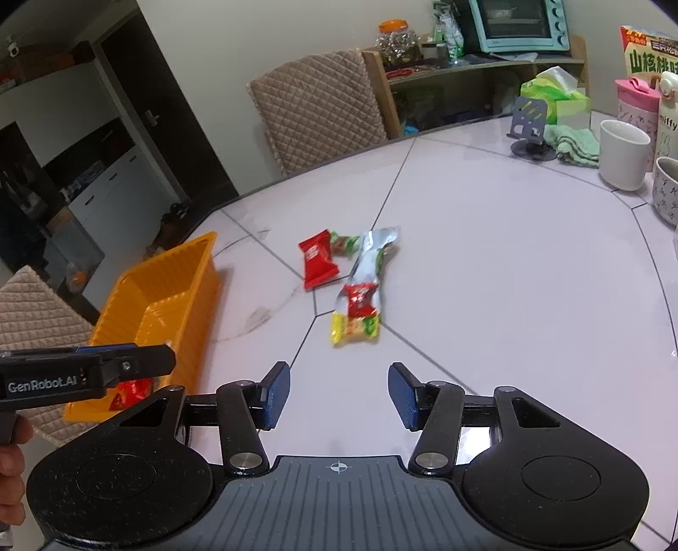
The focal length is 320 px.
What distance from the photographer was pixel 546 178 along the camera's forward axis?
0.37 meters

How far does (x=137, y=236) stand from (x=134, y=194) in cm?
40.5

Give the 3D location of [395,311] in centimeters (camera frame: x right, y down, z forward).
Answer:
(5.6, 1.9, 31.3)

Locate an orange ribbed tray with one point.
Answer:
(170, 271)

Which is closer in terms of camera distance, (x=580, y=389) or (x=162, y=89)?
(x=580, y=389)

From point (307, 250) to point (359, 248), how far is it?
0.211ft

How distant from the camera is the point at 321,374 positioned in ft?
0.95

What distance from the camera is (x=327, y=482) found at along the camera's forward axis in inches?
2.03

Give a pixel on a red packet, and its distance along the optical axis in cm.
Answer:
[318,263], 36.4 cm

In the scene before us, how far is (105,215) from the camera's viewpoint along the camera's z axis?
1902 millimetres

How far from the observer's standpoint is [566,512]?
34 millimetres

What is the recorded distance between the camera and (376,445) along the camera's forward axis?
22.9cm

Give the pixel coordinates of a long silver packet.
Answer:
(373,259)

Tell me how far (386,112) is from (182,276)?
917 millimetres

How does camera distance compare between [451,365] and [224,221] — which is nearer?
[451,365]

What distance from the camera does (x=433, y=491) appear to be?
4.8 centimetres

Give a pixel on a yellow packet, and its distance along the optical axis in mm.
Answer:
(354, 329), 297 mm

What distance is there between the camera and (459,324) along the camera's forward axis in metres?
0.28

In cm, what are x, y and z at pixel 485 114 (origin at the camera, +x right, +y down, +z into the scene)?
(64.3, -78.6, 112.3)

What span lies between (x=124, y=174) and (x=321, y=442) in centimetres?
293.2

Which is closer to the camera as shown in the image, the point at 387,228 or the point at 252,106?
the point at 387,228
